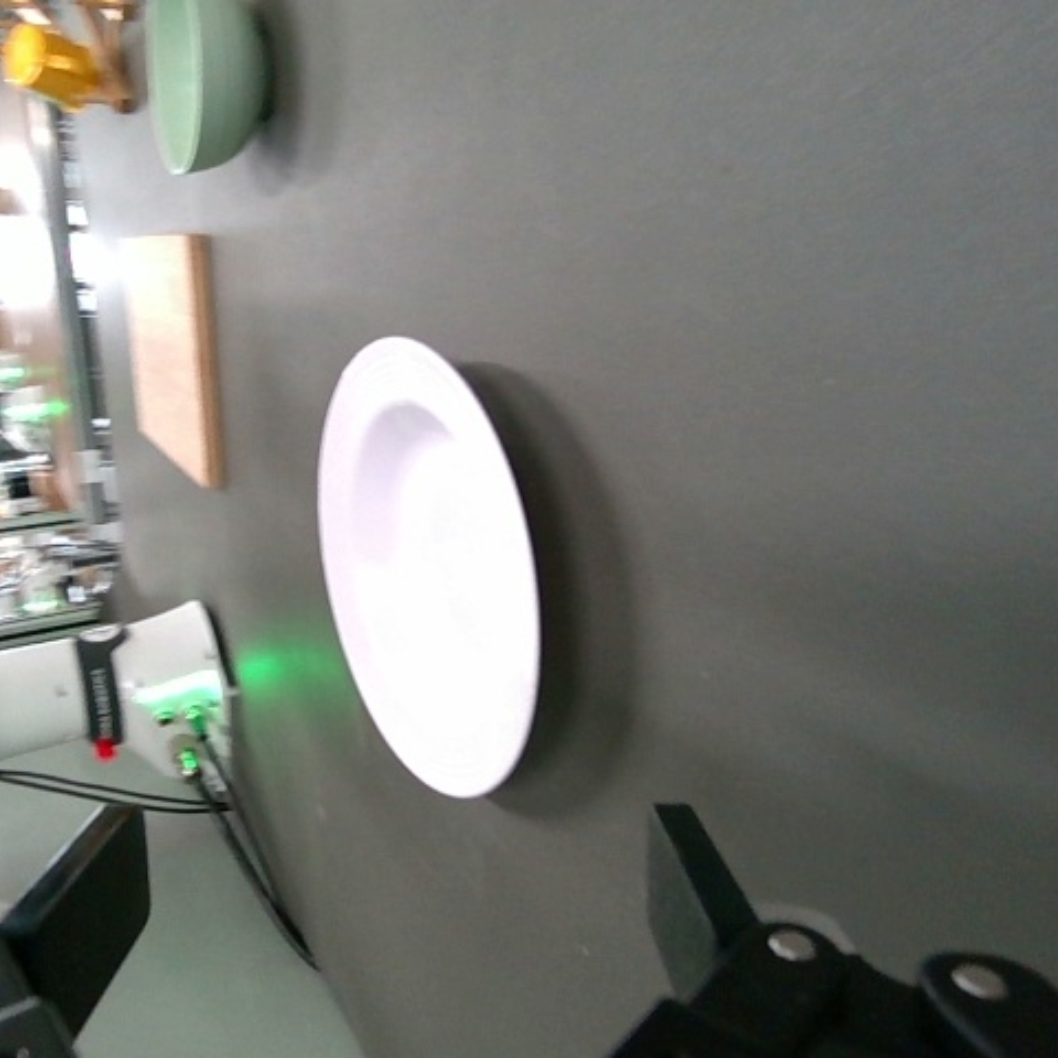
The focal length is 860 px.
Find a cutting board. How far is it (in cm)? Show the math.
Pixel: (162, 265)
Opposite edges: (163, 237), (179, 466)
Span in pixels = sqrt((179 - 163)^2 + (466 - 237)^2) = 230 px
Real span ≈ 23.2 cm
Distance = focal length * real span / span in pixels = 860 * 23.2 / 230 = 86.7 cm
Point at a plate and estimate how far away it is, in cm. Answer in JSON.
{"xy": [426, 549], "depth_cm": 44.1}
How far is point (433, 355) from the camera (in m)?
0.351
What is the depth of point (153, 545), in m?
1.189
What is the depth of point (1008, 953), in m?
0.212
